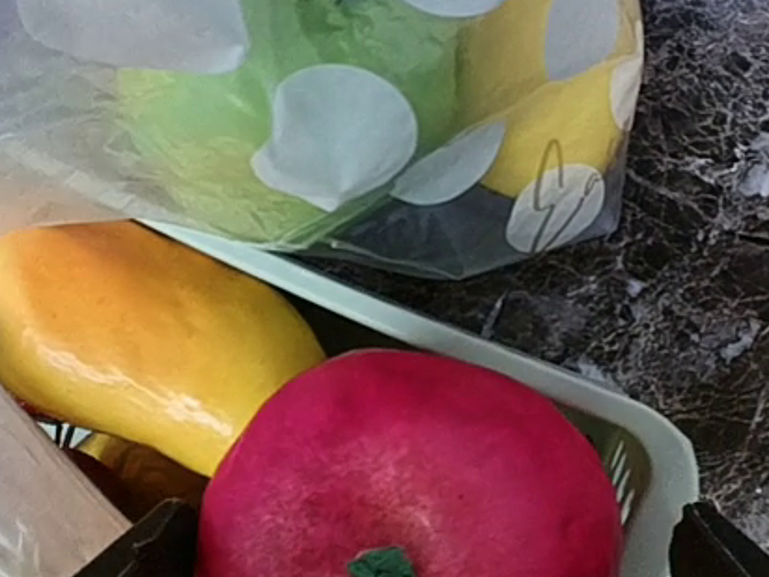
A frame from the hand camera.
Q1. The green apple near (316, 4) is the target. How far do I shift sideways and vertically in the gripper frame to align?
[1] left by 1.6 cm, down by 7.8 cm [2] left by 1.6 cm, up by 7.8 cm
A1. [2]

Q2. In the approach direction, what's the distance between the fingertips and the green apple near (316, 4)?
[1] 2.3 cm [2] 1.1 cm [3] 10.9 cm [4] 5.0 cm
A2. [1]

